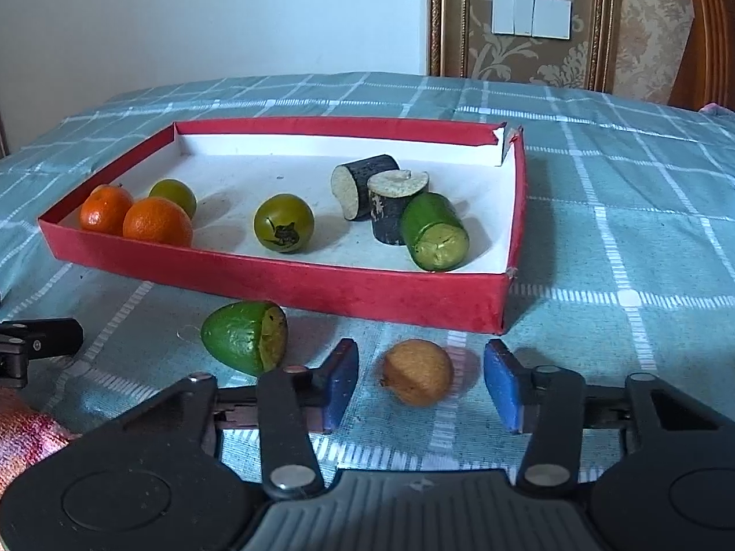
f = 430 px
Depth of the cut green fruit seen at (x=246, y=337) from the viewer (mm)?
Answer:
156
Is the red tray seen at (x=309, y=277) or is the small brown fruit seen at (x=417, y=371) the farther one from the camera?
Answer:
red tray
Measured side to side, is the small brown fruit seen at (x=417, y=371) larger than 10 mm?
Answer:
Yes
